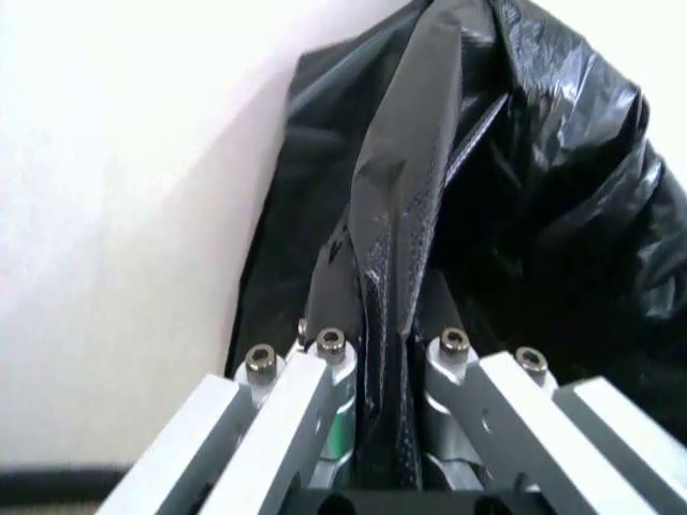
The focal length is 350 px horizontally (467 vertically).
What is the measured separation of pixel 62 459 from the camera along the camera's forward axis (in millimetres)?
406

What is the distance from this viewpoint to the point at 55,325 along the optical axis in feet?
1.122

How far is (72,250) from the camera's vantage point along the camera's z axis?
320mm

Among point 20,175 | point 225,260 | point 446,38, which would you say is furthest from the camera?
point 225,260

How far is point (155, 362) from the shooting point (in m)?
0.396

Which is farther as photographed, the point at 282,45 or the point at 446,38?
the point at 282,45

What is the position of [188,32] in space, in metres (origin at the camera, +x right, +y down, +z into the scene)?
(-0.126, -0.141, 0.284)

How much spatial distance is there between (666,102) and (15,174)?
74.8 cm

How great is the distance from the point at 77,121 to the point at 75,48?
43 mm

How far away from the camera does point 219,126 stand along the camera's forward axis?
32.0 cm

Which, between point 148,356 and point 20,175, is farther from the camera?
point 148,356

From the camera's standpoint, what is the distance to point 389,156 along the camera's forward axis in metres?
0.117

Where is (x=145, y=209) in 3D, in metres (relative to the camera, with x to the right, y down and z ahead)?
(-0.186, -0.036, 0.328)

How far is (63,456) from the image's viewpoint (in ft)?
1.326

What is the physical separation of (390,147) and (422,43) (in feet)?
0.124

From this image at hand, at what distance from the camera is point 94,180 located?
30.4 cm

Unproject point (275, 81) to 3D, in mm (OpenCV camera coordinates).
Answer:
(-61, -125, 320)

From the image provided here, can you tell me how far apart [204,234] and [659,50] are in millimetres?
580

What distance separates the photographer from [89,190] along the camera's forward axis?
12.03 inches

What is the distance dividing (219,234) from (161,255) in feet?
0.193

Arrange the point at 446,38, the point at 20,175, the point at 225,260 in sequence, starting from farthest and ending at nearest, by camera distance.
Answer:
the point at 225,260, the point at 20,175, the point at 446,38

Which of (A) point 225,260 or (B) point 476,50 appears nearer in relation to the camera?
(B) point 476,50
